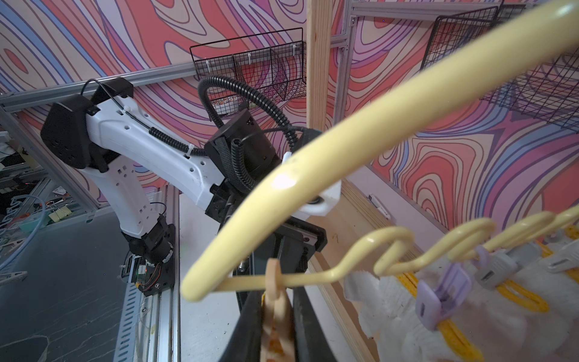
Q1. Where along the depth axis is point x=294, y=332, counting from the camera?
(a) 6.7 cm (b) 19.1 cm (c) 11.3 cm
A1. a

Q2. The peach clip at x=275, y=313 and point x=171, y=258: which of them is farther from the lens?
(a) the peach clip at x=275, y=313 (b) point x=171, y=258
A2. b

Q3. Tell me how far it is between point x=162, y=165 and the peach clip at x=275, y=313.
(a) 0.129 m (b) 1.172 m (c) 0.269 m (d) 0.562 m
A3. c

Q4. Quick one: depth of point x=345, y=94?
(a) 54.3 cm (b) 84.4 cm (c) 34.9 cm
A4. b

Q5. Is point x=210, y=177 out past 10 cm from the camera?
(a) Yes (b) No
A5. a

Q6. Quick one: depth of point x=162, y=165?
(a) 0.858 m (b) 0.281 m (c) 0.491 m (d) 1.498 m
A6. b

